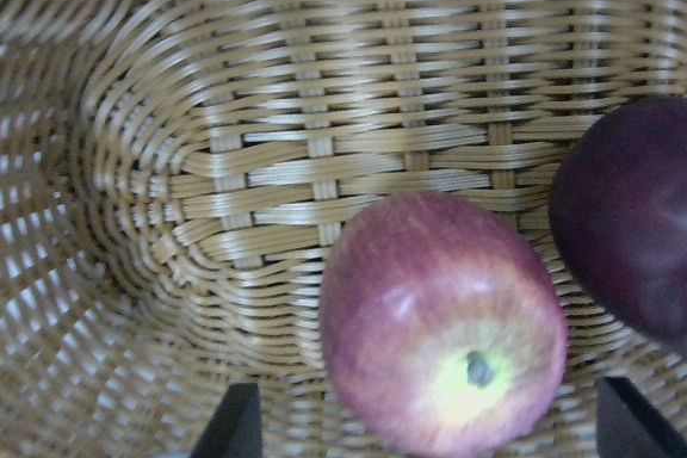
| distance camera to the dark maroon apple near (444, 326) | 15 centimeters |
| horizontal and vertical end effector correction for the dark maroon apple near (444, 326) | 0 centimeters right, 2 centimeters up |
